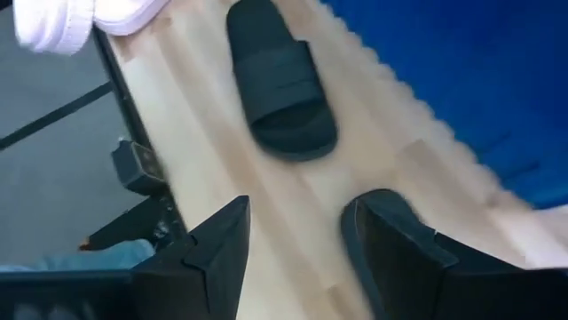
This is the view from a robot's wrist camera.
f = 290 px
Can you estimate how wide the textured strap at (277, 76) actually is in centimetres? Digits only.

8

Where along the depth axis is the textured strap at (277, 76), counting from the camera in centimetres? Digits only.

30

